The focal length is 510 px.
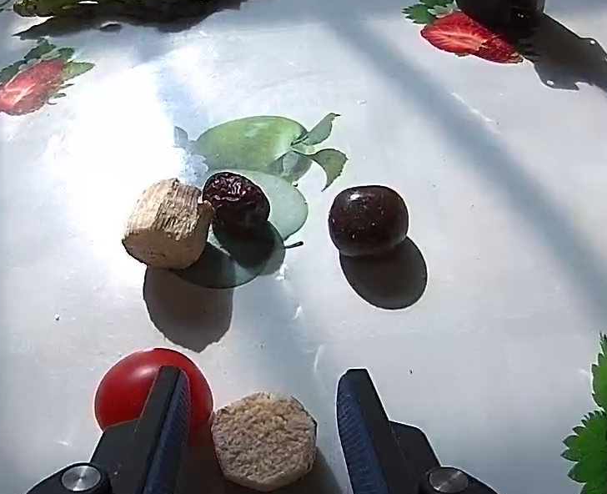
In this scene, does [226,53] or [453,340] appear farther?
[226,53]

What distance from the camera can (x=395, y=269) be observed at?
171 millimetres

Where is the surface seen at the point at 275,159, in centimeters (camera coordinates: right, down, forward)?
(-1.1, -3.6, 20.7)

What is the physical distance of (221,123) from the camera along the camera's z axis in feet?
0.736

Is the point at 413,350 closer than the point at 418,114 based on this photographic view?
Yes

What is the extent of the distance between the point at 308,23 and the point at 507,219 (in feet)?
0.554

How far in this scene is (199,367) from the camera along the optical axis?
0.153 meters

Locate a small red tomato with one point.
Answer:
(133, 394)

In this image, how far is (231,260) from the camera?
17.7cm

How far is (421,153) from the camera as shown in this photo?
20.4cm

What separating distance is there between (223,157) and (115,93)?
0.283 ft

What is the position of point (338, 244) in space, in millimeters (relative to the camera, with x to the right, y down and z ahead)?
(12, -1, 169)

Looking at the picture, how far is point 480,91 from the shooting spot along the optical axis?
0.749 ft

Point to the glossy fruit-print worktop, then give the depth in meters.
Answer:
(476, 256), 0.171 meters

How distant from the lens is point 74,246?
185 millimetres

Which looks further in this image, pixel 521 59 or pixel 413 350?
pixel 521 59

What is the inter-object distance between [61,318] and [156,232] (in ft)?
0.165

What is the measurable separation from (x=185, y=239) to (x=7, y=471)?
96 mm

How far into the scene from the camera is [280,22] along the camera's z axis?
0.920 feet
